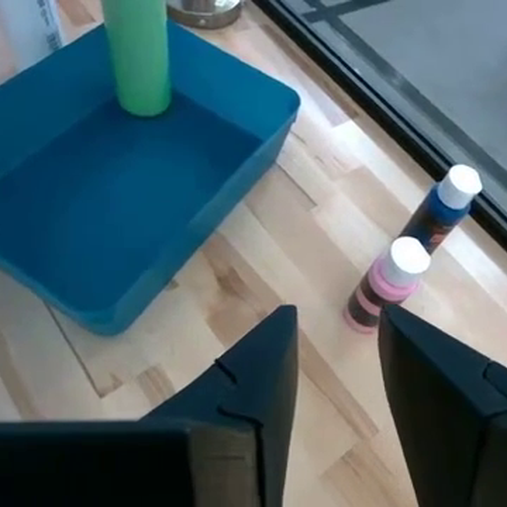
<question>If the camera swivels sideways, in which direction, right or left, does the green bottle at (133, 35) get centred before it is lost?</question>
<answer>left</answer>
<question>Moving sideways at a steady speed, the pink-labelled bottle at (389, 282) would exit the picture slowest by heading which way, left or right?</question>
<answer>left</answer>
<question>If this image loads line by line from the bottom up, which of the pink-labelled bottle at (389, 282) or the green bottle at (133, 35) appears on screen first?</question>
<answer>the pink-labelled bottle</answer>
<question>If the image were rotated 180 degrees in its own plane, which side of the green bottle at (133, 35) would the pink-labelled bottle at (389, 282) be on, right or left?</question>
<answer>left</answer>
